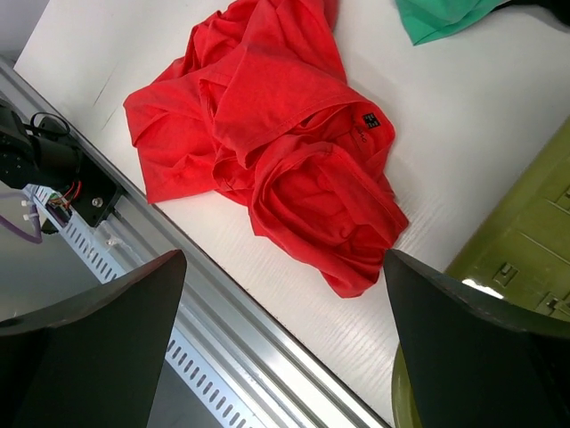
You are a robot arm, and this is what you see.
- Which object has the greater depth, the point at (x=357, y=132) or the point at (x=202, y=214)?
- I'd go with the point at (x=202, y=214).
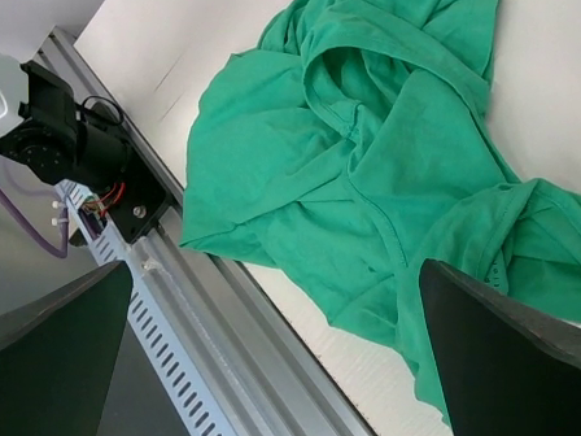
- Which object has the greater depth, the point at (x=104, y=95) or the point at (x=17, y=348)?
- I'd go with the point at (x=104, y=95).
